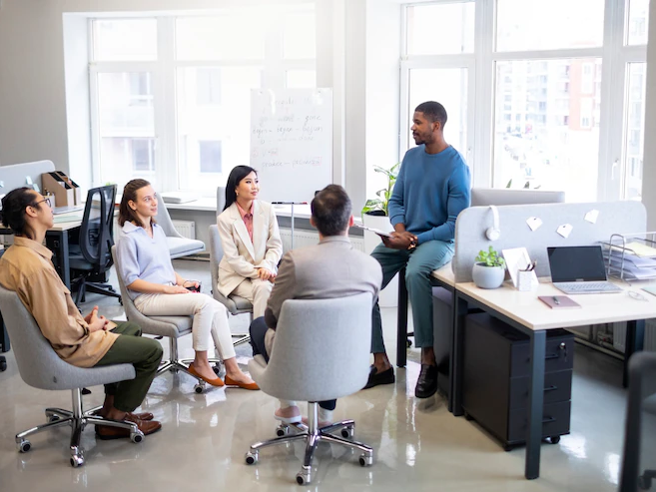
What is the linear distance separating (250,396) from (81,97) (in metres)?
4.37

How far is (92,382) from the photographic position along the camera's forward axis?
327 centimetres

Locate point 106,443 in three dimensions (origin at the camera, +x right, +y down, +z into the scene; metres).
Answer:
(-0.99, 0.89, 3.57)

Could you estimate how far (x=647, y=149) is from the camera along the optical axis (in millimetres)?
4411

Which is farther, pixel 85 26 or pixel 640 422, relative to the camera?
pixel 85 26

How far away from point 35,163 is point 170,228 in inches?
48.3

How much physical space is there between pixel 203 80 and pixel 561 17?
10.8 feet

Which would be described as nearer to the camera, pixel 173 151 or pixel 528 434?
pixel 528 434

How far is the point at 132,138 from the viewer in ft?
24.9

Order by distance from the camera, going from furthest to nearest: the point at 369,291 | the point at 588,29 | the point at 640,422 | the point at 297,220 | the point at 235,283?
the point at 297,220 > the point at 588,29 > the point at 235,283 > the point at 369,291 > the point at 640,422

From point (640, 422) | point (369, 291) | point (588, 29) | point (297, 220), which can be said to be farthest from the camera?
point (297, 220)

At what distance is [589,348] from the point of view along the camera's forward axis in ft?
15.6

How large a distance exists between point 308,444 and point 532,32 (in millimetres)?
3721

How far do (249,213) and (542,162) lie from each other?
2485 millimetres

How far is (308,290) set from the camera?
3039mm

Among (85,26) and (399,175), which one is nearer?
(399,175)

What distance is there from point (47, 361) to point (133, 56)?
484 cm

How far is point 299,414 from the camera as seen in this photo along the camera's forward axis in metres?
3.55

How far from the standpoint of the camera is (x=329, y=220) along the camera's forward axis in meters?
3.11

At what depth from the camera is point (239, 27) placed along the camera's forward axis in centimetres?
712

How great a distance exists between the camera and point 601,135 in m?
5.46

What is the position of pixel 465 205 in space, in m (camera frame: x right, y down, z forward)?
(0.72, -0.21, 4.15)

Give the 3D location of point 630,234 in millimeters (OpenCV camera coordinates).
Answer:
(1465, -58, 3856)
